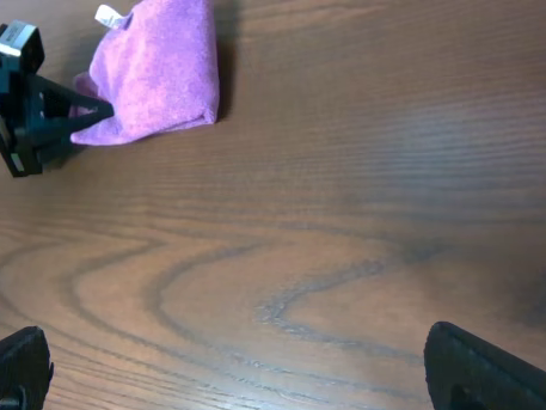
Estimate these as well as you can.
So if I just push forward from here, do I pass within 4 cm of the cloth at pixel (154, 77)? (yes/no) no
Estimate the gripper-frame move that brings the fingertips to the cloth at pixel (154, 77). left by 6.5 cm; up by 4.0 cm; forward by 27.2 cm
